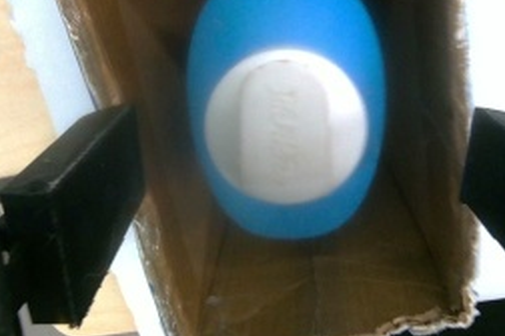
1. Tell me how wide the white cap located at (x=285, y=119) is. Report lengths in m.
I'd put it at 0.04m.
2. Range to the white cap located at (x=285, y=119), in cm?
9cm from the camera.
